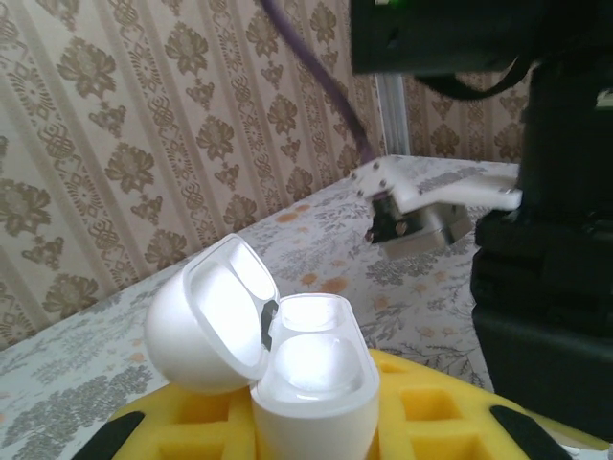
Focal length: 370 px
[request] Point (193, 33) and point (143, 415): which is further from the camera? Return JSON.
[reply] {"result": "point (193, 33)"}
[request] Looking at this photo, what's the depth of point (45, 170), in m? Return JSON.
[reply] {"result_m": 0.466}
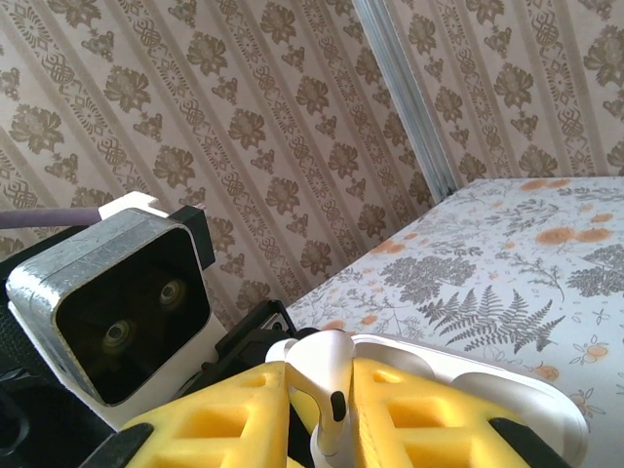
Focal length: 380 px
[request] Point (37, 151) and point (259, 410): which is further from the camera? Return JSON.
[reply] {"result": "point (37, 151)"}
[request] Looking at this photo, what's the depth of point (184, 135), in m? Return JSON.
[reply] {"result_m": 0.634}
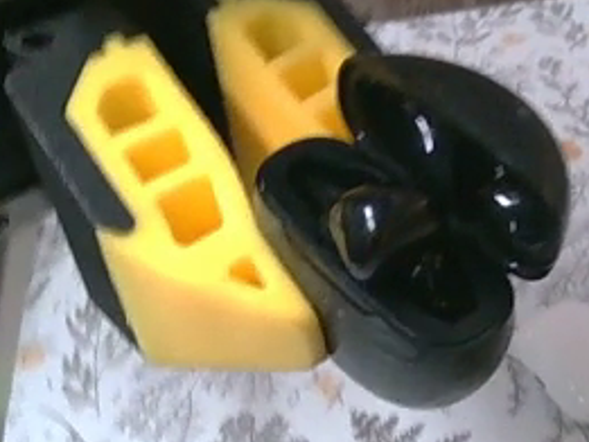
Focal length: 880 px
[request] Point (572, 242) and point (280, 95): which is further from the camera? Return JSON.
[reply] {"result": "point (572, 242)"}
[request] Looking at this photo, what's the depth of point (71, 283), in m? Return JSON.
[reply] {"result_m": 0.491}
